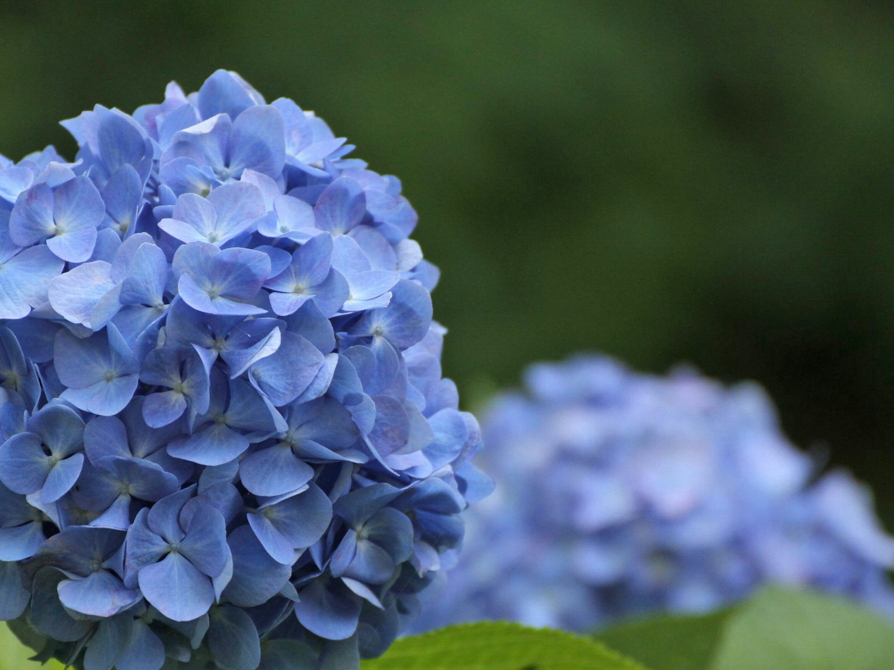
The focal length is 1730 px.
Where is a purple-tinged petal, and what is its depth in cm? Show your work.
Position in the image: (96, 595)
Edges: (57, 592), (139, 597)
Size in pixels = √((139 - 57)² + (597 - 592)²) = 82 px
Real size ≈ 1.9 cm
Depth = focal length · real size / size in pixels = 1730 · 1.9 / 82 = 40.1 cm
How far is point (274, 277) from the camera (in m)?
0.412
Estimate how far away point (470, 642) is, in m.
0.476
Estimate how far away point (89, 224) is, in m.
0.416
